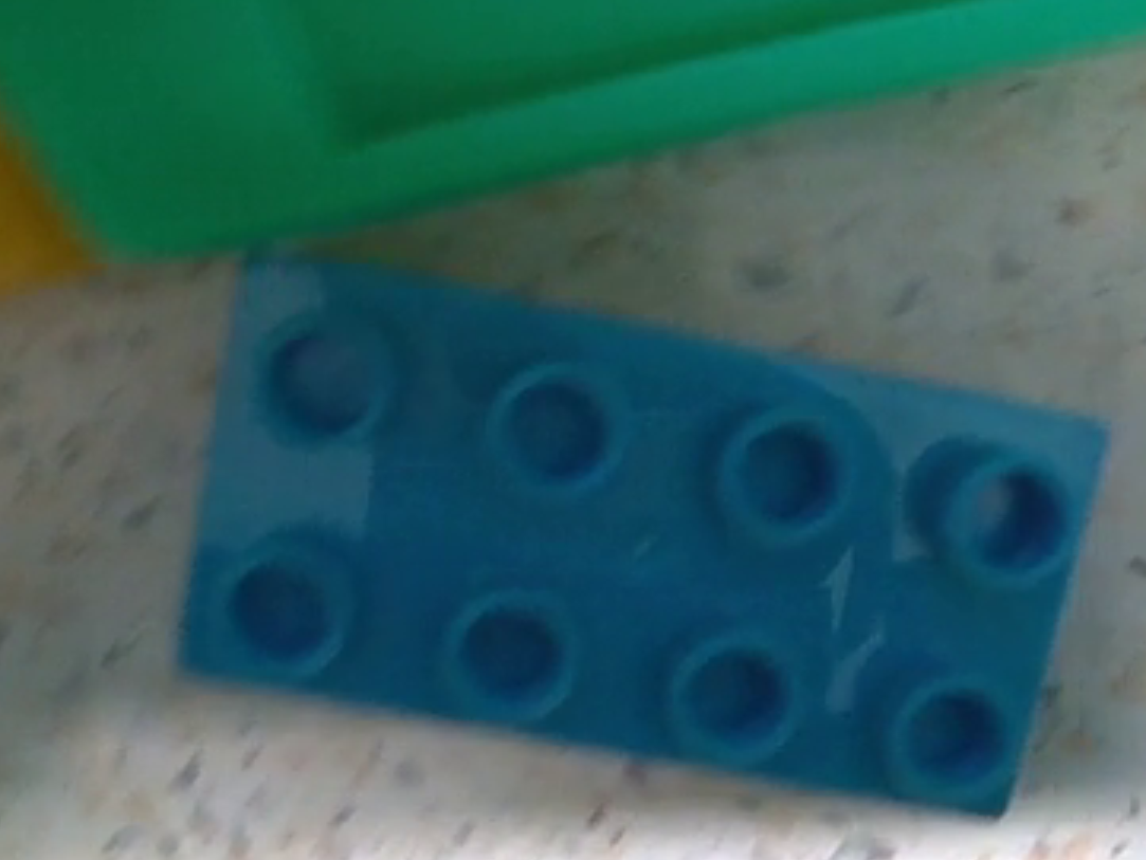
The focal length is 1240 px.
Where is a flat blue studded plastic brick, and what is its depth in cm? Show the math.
Position in the image: (636, 572)
Opposite edges: (208, 457), (1060, 614)
Size in the image = sqrt((1060 - 208)^2 + (614 - 457)^2) = 866 px
Real size ≈ 6.3 cm
Distance = focal length * real size / size in the image = 1240 * 6.3 / 866 = 9.0 cm
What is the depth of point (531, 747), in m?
0.111
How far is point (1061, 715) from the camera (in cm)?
11.3
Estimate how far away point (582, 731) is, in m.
0.091
